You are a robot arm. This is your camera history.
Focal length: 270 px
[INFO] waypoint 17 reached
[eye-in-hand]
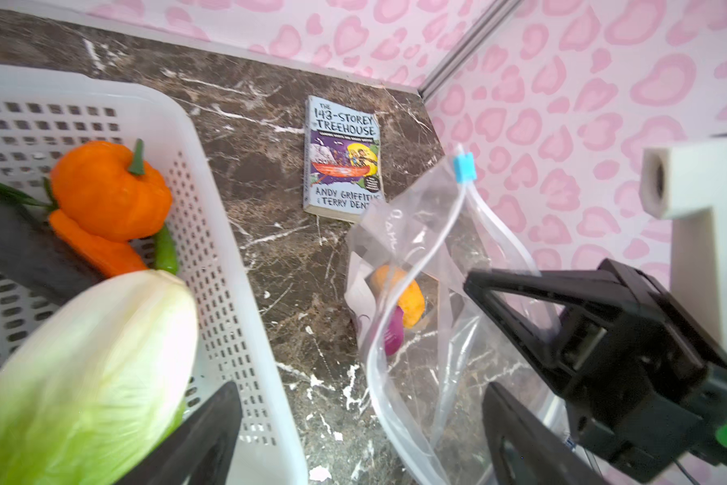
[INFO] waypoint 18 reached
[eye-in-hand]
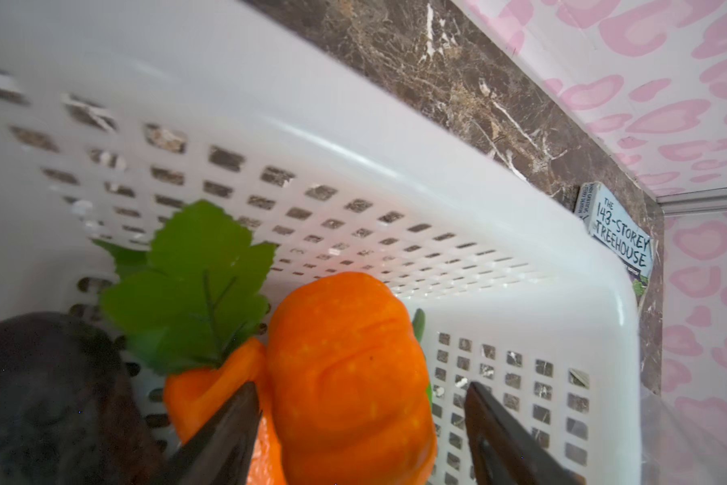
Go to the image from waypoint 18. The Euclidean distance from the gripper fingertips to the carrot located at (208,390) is 4.7 cm.
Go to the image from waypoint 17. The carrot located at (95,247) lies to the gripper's left.
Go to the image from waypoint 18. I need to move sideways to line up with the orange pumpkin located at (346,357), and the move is 0.3 cm to the left.
